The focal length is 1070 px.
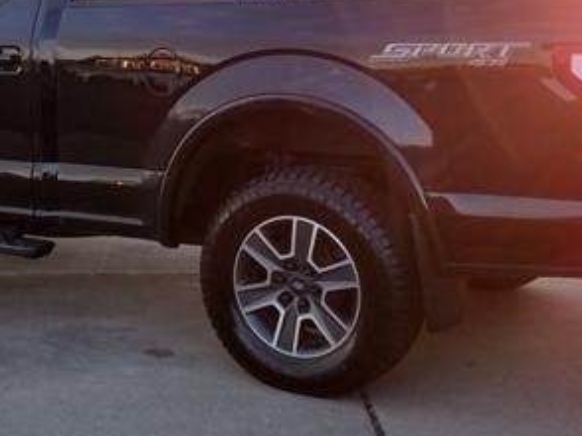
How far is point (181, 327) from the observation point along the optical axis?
493 cm

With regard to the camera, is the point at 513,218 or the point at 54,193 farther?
the point at 54,193

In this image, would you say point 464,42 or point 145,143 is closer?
point 464,42

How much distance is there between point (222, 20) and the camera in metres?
4.01

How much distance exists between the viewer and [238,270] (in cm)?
420

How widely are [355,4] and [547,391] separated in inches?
66.9

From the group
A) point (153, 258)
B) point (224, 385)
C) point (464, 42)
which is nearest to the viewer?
point (464, 42)

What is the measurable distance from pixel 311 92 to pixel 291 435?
1.21m

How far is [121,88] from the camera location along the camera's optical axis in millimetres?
4248

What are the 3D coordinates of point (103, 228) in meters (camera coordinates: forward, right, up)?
(4.47, -0.79, -0.05)

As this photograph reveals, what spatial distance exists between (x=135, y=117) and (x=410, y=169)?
3.83ft

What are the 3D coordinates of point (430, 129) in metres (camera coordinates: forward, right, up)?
(3.72, 0.47, 0.30)

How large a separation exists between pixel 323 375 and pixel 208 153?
95 centimetres

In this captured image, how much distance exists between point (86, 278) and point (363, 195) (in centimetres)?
218

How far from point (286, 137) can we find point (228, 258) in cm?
52

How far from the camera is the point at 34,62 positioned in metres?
4.39

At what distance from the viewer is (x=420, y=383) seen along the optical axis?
14.4 ft

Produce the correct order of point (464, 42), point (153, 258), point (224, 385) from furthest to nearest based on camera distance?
1. point (153, 258)
2. point (224, 385)
3. point (464, 42)

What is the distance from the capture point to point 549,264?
146 inches

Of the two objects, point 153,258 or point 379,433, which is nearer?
point 379,433

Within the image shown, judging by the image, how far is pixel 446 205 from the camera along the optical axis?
3.75 metres

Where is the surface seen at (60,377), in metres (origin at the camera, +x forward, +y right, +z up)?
(4.23, -0.92, -0.64)

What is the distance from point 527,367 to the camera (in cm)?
460
